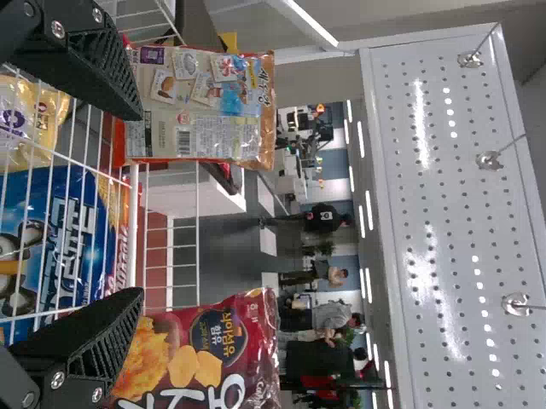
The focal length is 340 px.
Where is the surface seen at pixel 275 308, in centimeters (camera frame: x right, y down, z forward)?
(-0.2, 14.0, 44.5)

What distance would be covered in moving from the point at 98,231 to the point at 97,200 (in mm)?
42

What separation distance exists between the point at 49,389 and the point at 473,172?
0.461 meters

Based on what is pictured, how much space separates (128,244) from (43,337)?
37.9cm

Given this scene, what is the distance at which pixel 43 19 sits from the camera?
0.090 meters

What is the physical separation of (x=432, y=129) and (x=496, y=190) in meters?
0.108

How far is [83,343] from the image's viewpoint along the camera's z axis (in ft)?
0.398

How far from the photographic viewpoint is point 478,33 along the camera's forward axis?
1.524ft

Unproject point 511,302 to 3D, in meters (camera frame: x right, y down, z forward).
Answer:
(0.272, 0.117, 0.386)

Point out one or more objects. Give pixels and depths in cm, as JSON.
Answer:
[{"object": "perforated panel", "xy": [452, 213], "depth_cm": 41.7}]

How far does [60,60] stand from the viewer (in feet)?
0.336

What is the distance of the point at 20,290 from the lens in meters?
0.395

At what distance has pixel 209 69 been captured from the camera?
446 millimetres

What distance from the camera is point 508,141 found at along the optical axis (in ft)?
1.398

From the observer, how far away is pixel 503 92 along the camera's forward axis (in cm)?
44.2
